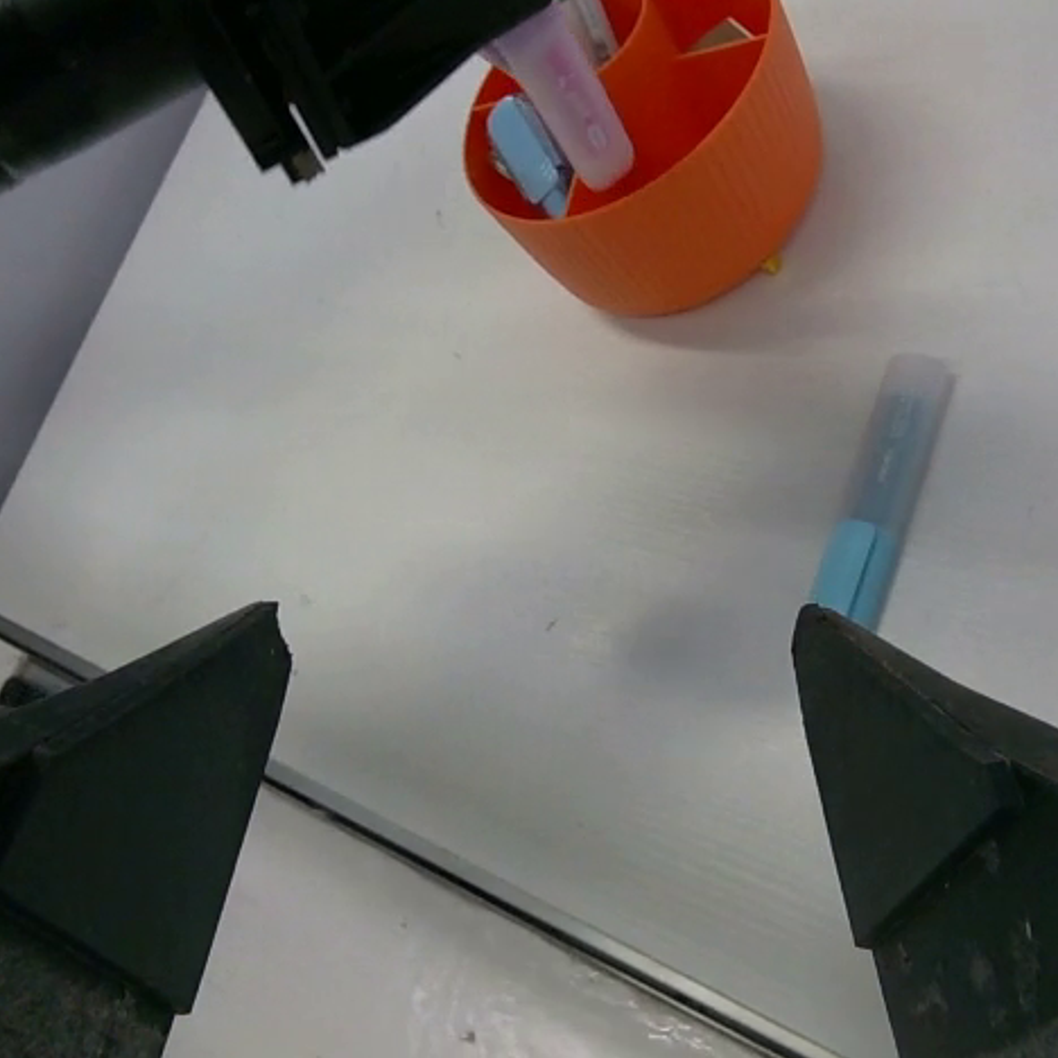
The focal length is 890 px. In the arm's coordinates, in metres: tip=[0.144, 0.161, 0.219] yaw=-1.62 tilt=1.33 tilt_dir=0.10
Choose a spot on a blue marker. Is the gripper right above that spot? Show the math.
Blue marker: at (880, 489)
Where the gripper would land: (866, 776)
Error right in the image ≈ 0.021 m
Error up in the image ≈ 0.103 m
Image right, in the arm's axes = (cos(yaw), sin(yaw)) = (cos(-1.62), sin(-1.62)) = (-0.049, -0.999)
Image up, in the arm's axes = (-sin(yaw), cos(yaw)) = (0.999, -0.049)
Move = error right · image right + error up · image up = 0.021 · (-0.049, -0.999) + 0.103 · (0.999, -0.049) = (0.102, -0.026) m
Goal = tip + move = (0.144, 0.161) + (0.102, -0.026) = (0.246, 0.135) m
Distance to move = √(0.102² + (-0.026)²) = 0.105 m
Lined up (within 0.02 m)? 0.105 ≥ 0.02, so no
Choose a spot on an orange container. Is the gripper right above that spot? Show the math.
Orange container: at (699, 195)
Where the gripper would land: (866, 776)
Error right in the image ≈ -0.016 m
Error up in the image ≈ 0.211 m
Image right, in the arm's axes = (cos(yaw), sin(yaw)) = (cos(-1.62), sin(-1.62)) = (-0.049, -0.999)
Image up, in the arm's axes = (-sin(yaw), cos(yaw)) = (0.999, -0.049)
Move = error right · image right + error up · image up = -0.016 · (-0.049, -0.999) + 0.211 · (0.999, -0.049) = (0.212, 0.006) m
Goal = tip + move = (0.144, 0.161) + (0.212, 0.006) = (0.356, 0.167) m
Distance to move = √(0.212² + 0.006²) = 0.212 m
Lined up (within 0.02 m)? 0.212 ≥ 0.02, so no
